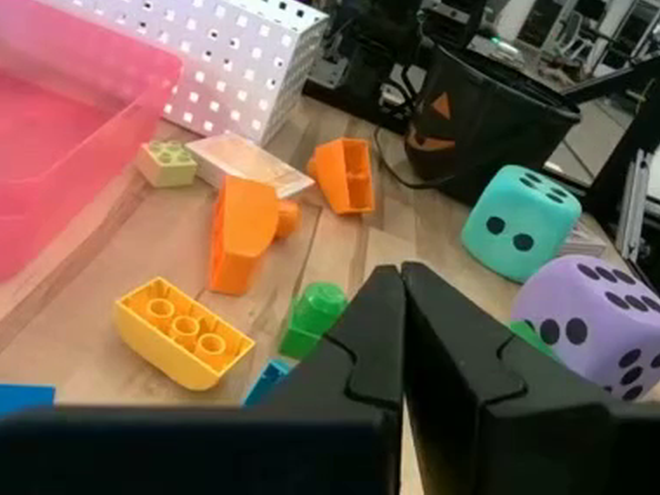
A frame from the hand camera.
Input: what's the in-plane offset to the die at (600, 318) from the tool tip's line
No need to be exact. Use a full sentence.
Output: Aligning the claw with the die at (600, 318) in the gripper's own frame takes 143 millimetres to the right and 138 millimetres down.
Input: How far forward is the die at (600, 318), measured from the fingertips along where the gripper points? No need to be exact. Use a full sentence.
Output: Moving straight along its axis, the tool tip reaches the level of the die at (600, 318) after 200 millimetres.
